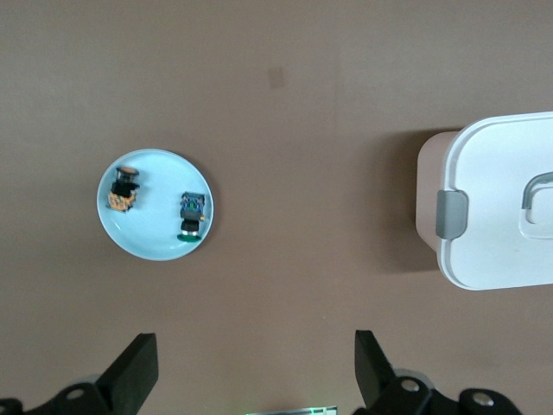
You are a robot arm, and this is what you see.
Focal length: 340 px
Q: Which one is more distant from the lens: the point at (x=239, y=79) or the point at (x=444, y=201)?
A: The point at (x=239, y=79)
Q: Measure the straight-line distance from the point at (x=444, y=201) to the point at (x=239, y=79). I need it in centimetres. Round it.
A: 34 centimetres
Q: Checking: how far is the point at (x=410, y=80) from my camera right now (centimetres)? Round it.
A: 53 centimetres
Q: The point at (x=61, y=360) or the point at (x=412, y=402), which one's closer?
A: The point at (x=412, y=402)
